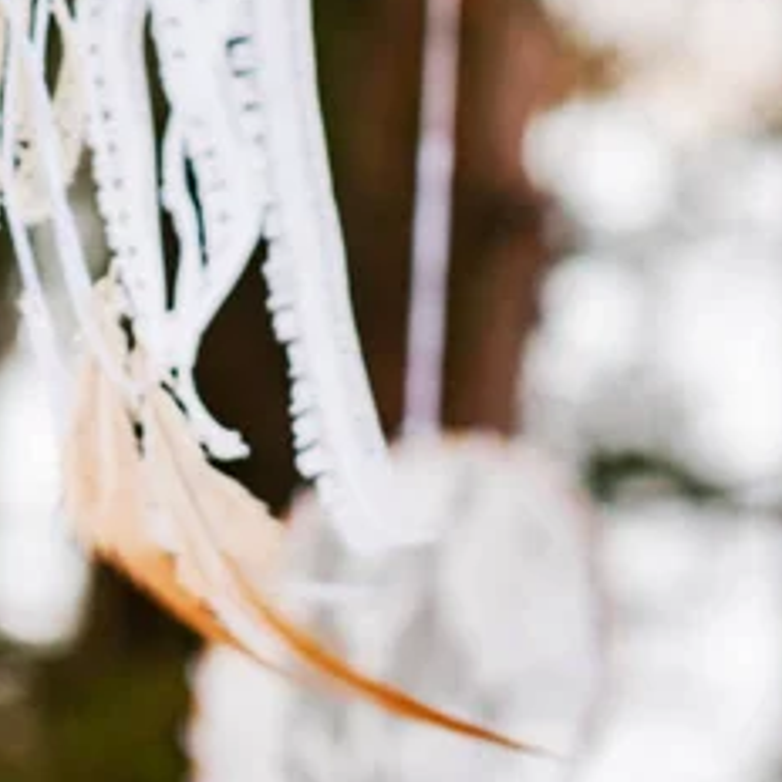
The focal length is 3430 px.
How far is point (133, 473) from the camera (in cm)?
91.0
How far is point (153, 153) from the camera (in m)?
0.919
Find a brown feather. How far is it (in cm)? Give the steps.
Position in the image: (203, 540)
Edges: (75, 416), (534, 753)
Apparent span = √((534 - 75)² + (753 - 416)²) = 569 px
Real span ≈ 15.1 cm
Depth = focal length × real span / apparent span = 3430 × 15.1 / 569 = 91.0 cm
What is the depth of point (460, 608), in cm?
123.1
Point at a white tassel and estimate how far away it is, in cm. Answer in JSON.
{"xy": [291, 85], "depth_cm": 92.2}
